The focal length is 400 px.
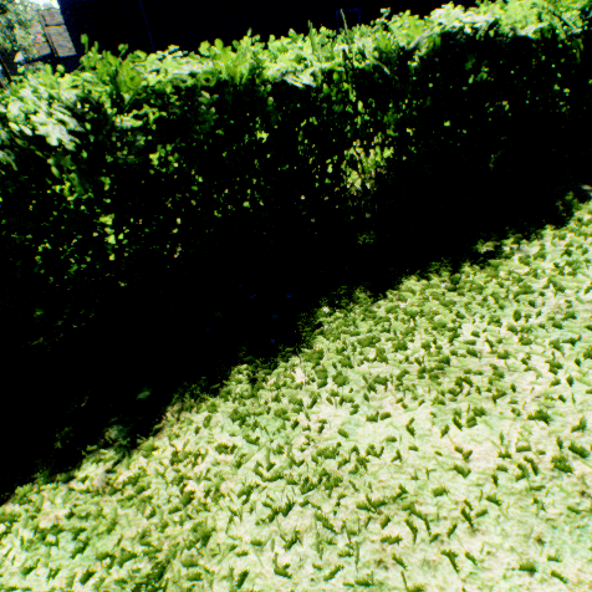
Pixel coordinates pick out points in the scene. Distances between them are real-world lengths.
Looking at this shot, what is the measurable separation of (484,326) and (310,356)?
1709 mm

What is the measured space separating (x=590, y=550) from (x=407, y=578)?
104 cm

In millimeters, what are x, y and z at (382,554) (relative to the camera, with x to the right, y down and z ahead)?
(514, 1536, 2275)

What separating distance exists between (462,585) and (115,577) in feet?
6.75

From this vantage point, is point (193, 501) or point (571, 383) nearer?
point (193, 501)

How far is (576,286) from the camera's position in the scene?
13.3ft

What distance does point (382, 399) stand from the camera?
3.07 m

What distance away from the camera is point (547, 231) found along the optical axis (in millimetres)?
4942

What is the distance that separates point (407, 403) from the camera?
124 inches

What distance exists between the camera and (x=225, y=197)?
4987 millimetres

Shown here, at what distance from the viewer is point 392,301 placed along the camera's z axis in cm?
429

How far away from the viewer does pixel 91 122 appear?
14.9ft

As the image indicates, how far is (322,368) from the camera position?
356 centimetres

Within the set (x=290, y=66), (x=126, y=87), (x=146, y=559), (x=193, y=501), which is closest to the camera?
(x=146, y=559)

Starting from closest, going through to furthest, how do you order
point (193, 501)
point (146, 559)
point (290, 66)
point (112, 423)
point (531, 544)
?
point (531, 544), point (146, 559), point (193, 501), point (112, 423), point (290, 66)

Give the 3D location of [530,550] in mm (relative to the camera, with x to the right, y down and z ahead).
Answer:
(1338, 1456, 2173)

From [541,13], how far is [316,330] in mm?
6136

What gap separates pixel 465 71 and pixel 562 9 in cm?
246

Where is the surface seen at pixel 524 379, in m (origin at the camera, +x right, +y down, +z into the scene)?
(1.87, 0.70, 3.19)

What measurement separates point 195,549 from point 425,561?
1.43m

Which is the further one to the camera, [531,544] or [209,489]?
[209,489]

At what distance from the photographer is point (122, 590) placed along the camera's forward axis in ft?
7.82

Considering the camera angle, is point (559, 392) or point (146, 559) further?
point (559, 392)
